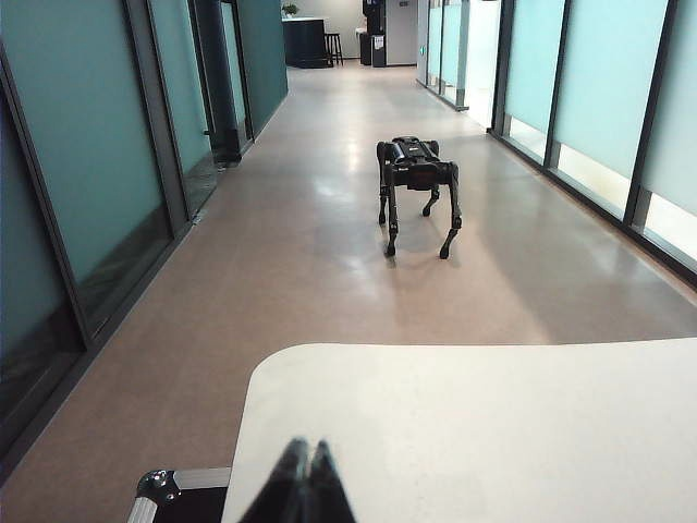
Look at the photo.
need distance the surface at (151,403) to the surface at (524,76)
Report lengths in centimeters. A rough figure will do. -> Close to 300 cm.
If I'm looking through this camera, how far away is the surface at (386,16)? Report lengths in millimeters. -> The surface at (386,16) sits about 6136 mm away.
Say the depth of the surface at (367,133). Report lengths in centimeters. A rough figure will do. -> Roughly 413 cm.
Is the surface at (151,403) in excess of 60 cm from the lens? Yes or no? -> yes
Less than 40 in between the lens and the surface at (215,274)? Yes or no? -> no
